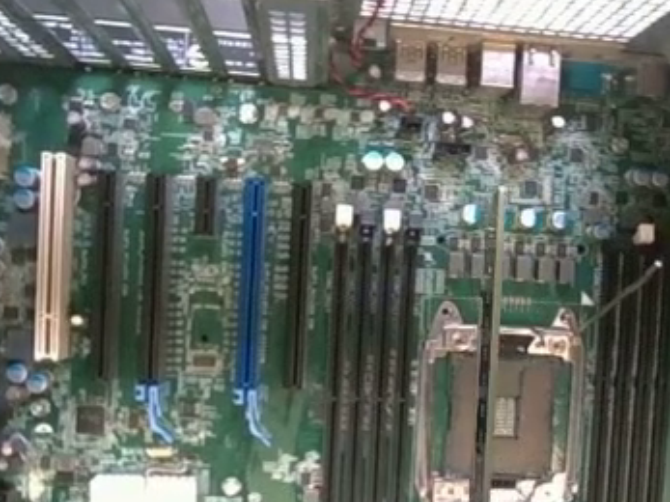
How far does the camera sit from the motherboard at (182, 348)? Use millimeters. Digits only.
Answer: 336
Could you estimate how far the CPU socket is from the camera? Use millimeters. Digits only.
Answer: 341
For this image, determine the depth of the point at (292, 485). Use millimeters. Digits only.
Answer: 335
